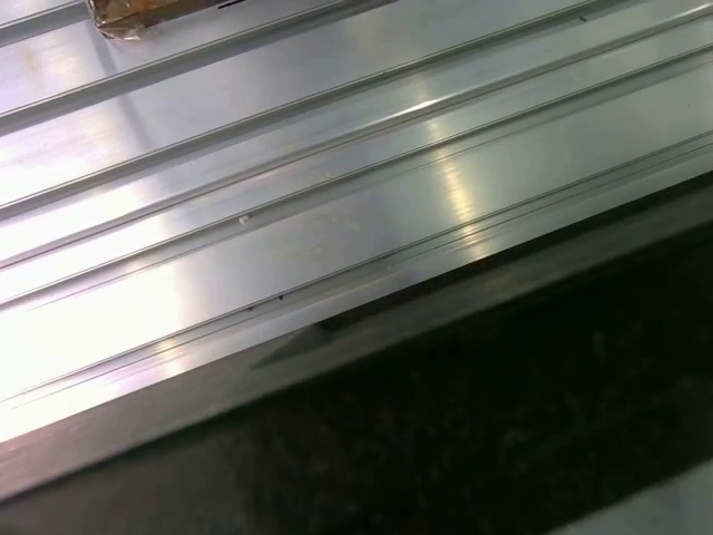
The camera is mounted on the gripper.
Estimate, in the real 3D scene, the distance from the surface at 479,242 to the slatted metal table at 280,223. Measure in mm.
93
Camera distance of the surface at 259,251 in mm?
202
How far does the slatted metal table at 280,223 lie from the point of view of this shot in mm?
203
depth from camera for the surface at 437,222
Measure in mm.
206
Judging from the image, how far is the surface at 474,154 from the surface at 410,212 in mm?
42
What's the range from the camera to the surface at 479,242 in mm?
207
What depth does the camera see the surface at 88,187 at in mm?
198
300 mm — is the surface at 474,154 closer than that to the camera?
yes
